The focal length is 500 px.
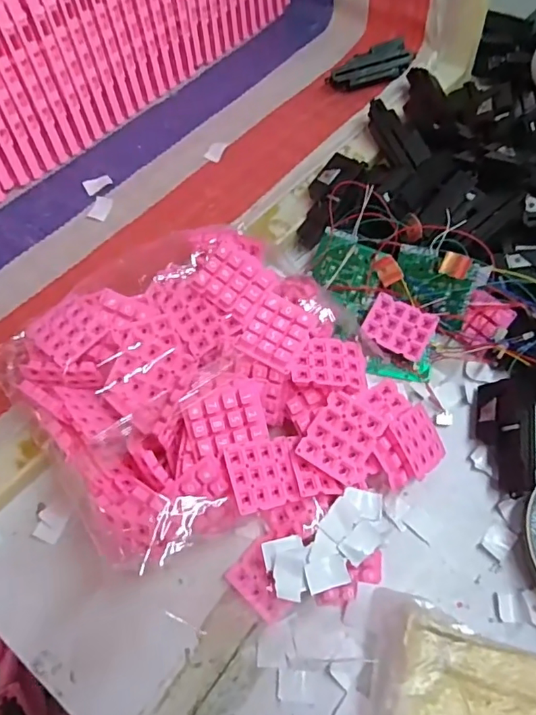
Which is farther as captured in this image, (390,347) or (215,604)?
(390,347)

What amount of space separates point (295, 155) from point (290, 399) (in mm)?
305

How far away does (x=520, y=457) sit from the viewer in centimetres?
40.3

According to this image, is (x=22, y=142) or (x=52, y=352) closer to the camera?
(x=52, y=352)

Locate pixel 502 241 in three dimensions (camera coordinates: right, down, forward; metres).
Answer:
(0.227, -0.113, 0.484)

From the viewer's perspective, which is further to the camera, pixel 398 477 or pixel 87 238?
pixel 87 238

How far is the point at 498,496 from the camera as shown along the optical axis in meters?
0.412

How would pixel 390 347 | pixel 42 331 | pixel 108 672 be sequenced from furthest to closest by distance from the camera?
pixel 390 347
pixel 42 331
pixel 108 672

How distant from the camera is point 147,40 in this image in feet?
1.909

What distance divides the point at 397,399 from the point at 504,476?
0.106 metres

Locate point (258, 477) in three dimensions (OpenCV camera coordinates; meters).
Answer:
(-0.007, 0.089, 0.369)

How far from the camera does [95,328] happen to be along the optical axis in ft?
1.309

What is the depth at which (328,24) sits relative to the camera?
0.674 m

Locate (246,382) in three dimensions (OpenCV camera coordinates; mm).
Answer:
(-17, 20, 389)

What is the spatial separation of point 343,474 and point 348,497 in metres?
0.017

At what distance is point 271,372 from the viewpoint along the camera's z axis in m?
0.390

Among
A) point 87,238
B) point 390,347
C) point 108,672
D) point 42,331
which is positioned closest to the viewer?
point 108,672

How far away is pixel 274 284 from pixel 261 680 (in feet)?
0.968

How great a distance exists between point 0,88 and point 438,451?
0.541 m

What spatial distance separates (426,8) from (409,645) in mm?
658

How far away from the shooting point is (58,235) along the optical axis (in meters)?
0.529

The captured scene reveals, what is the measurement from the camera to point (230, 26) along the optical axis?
2.151 feet

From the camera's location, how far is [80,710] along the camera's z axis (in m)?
0.346
